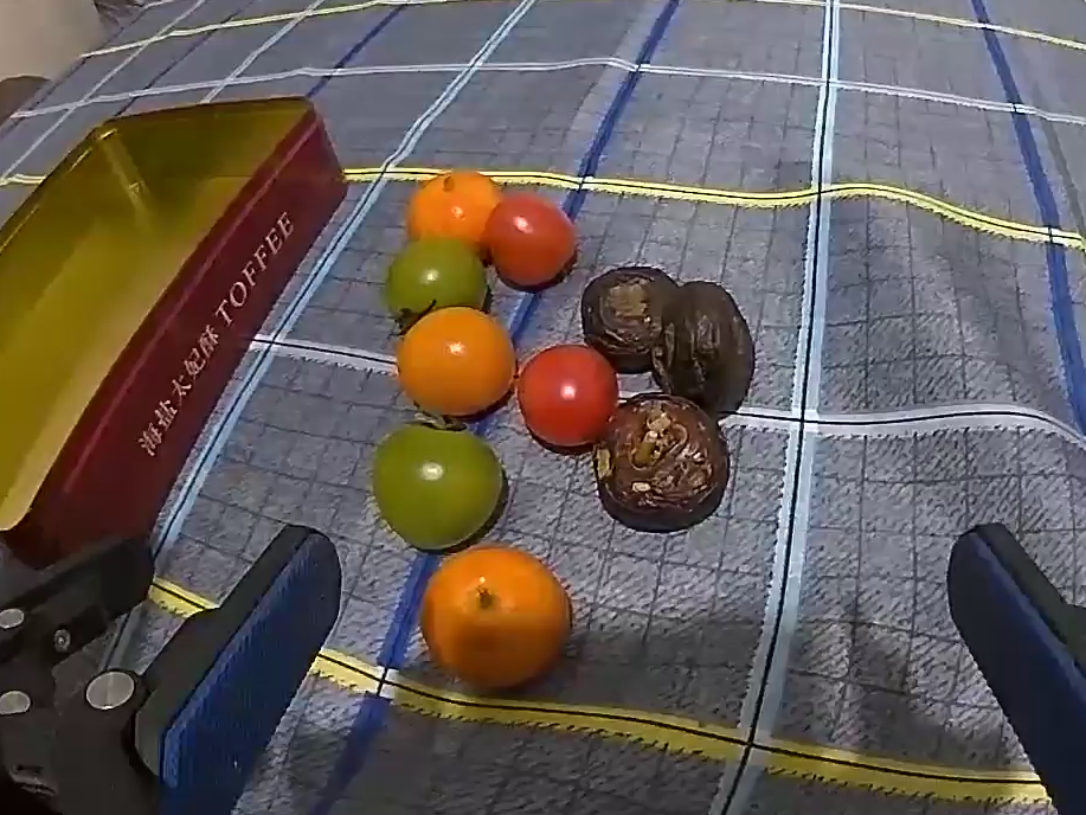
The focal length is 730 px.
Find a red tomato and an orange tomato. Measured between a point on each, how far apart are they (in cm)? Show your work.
Red tomato: pixel (565, 395), depth ≈ 21.1 cm
Orange tomato: pixel (456, 359), depth ≈ 22.0 cm
Difference in the image plane ≈ 3.6 cm
Depth difference = 22.0 - 21.1 = 0.9 cm
Total distance = √(difference in the image plane² + depth difference²) = √(3.6² + 0.9²) = 3.7 cm
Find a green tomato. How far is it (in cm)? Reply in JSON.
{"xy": [438, 487], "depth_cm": 18.8}
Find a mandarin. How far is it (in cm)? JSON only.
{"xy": [494, 614], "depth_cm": 16.4}
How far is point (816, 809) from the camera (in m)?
0.143
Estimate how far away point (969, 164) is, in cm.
31.1
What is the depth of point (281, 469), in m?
0.226
